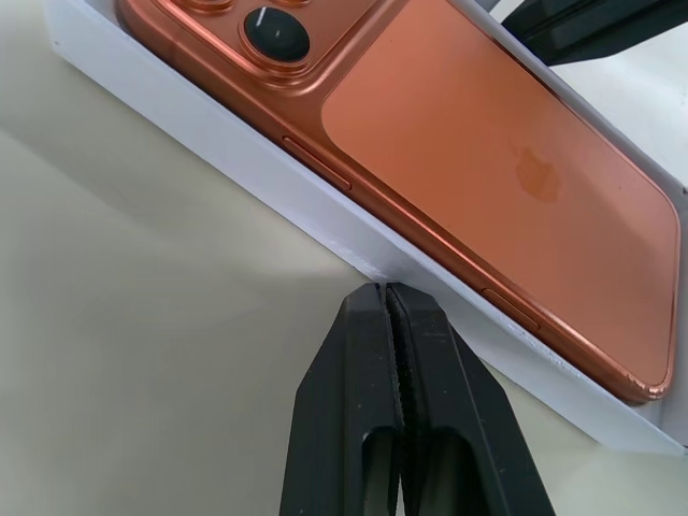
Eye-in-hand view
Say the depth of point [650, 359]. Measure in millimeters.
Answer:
98
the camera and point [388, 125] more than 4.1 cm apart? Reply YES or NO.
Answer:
YES
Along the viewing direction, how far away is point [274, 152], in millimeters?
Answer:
85
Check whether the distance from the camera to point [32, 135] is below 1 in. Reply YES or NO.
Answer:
NO
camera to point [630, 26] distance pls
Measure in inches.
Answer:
4.6
